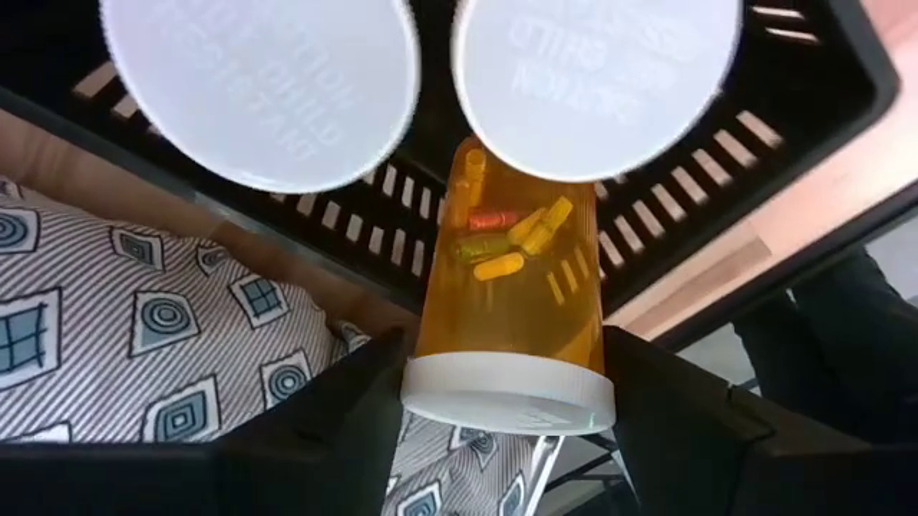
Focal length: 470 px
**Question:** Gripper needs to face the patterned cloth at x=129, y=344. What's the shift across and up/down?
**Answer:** 0.090 m to the left, 0.001 m down.

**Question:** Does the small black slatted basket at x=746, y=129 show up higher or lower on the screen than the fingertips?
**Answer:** Higher.

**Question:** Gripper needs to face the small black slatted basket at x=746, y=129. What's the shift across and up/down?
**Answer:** 0.058 m to the right, 0.048 m up.

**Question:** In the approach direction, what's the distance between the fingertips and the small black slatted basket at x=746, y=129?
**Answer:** About 0.019 m.

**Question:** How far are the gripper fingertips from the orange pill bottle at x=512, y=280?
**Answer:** About 0.026 m.

